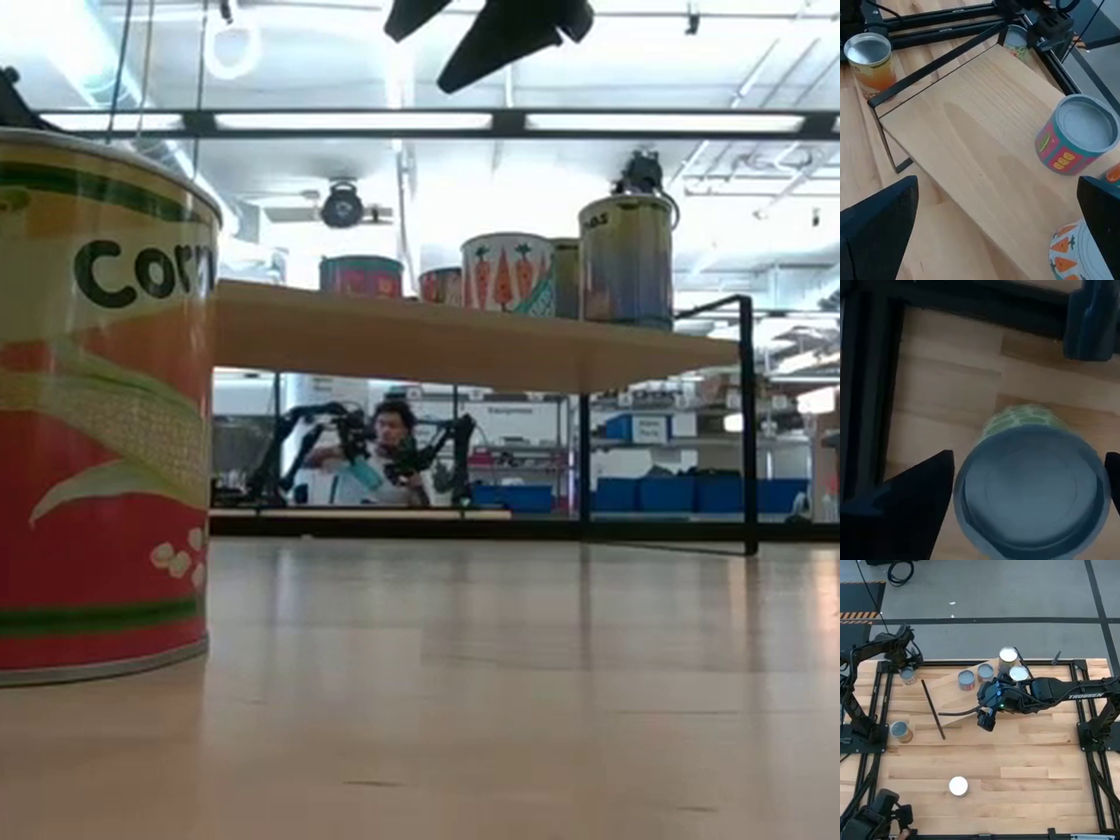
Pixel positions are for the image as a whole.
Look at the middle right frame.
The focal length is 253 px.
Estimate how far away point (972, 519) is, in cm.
10.3
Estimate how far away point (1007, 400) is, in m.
0.144
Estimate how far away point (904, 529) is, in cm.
6.6
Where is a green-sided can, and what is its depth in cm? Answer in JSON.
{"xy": [1030, 489], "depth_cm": 10.4}
